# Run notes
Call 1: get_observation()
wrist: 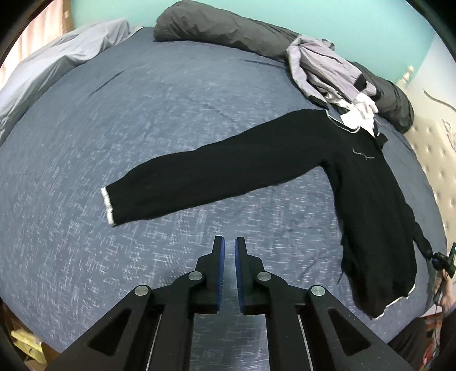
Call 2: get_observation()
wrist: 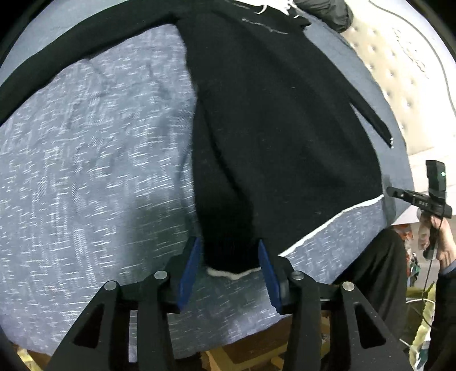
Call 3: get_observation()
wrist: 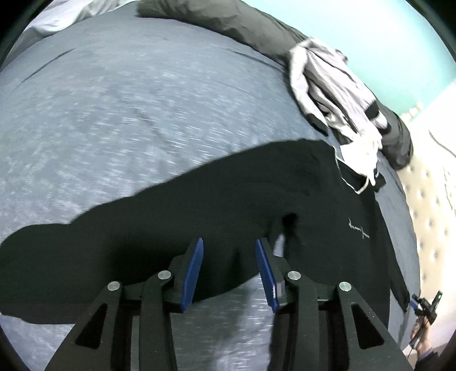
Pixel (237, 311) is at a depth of 152 millimetres.
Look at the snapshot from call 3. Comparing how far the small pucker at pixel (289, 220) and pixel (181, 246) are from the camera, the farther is the small pucker at pixel (289, 220).
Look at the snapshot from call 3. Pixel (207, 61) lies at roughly 317 millimetres from the camera.
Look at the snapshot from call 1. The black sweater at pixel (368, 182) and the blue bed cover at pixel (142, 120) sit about 529 millimetres from each other.
